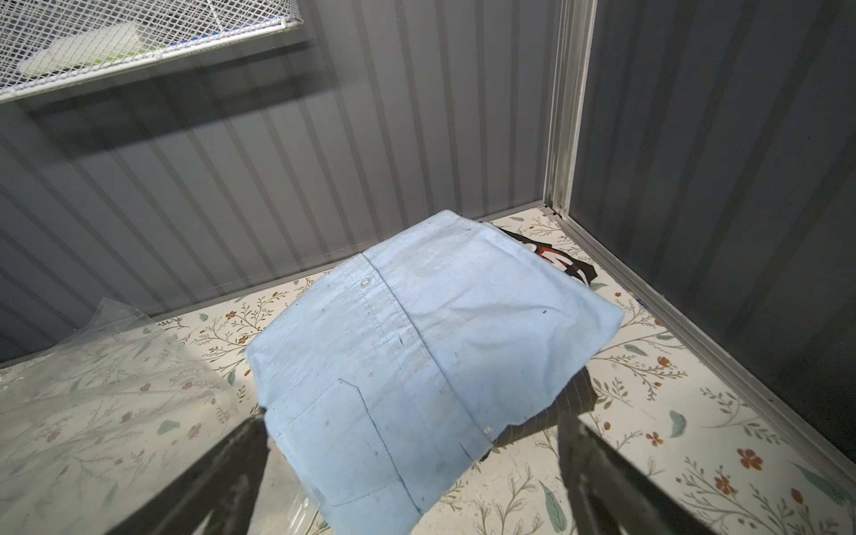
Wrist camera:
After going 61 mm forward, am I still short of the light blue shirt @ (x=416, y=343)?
yes

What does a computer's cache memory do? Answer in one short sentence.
It keeps frequently used data close at hand so the processor can access it faster.

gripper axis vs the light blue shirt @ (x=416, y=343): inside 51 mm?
no

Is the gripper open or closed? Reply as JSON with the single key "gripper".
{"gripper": "open"}

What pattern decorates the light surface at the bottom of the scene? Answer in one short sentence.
It has a pattern of leafy sprigs and small flowers.

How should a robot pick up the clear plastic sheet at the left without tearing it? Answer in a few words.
Pinch an edge and lift gently.

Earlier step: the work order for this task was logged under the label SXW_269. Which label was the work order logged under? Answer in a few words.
SXW_269

